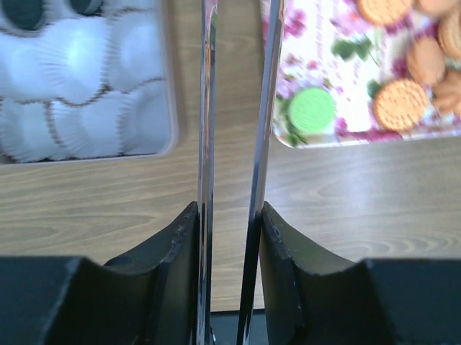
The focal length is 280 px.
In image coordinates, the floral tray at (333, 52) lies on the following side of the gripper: right.
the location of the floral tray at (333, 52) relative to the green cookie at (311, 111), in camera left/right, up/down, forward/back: 2 centimeters to the right, 6 centimeters up and 1 centimeter back
